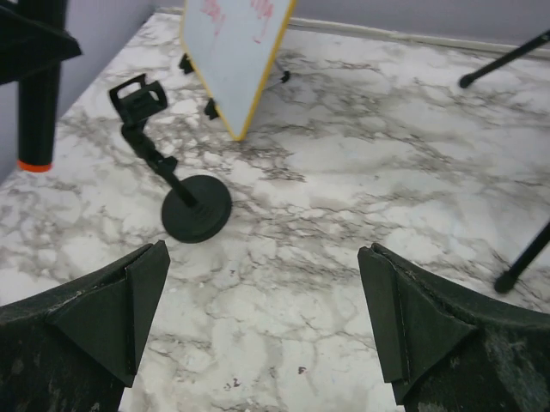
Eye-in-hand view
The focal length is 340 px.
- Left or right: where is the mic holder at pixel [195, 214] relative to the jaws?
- My answer: left.
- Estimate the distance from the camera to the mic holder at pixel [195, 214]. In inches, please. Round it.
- Close to 20 in.
